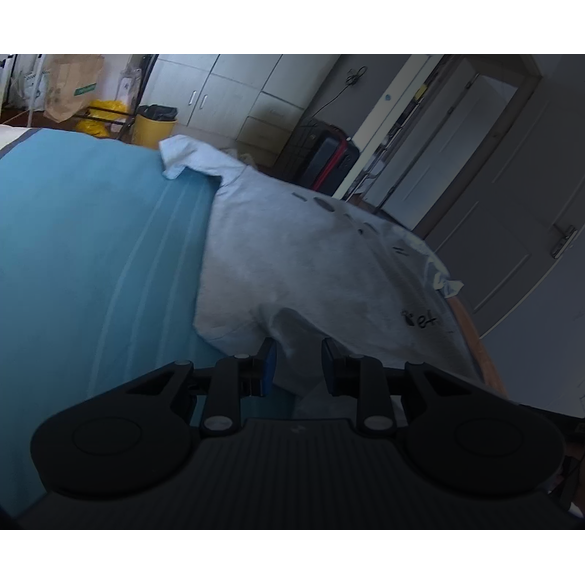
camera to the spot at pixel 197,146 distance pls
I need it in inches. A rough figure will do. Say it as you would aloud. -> Fourteen inches
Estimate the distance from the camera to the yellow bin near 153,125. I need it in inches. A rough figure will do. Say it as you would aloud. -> Thirty-nine inches
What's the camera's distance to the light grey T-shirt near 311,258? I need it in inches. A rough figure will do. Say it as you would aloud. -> Fourteen inches
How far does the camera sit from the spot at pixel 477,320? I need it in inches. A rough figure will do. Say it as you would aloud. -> Fifty-two inches
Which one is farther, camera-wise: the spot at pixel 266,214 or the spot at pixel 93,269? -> The spot at pixel 266,214
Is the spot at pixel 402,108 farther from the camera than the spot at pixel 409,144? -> No
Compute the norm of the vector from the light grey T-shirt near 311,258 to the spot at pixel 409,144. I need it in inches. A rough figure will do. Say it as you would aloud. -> One hundred two inches
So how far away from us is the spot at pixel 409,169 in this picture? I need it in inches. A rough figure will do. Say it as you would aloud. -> Ninety-five inches
